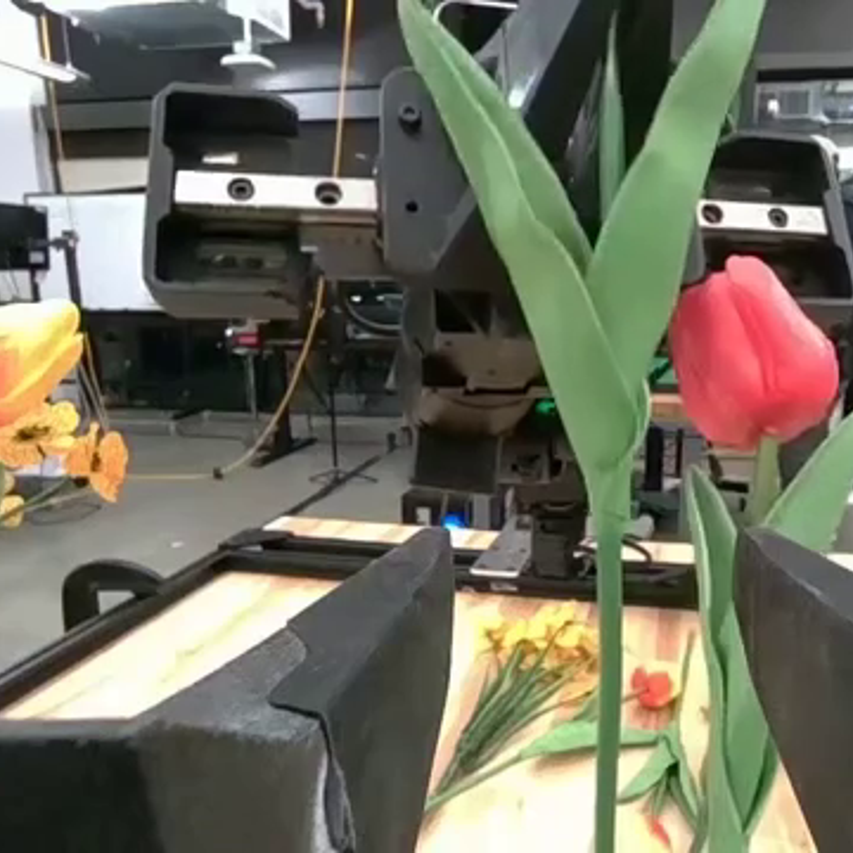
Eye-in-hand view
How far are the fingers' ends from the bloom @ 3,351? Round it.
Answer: 20 centimetres.
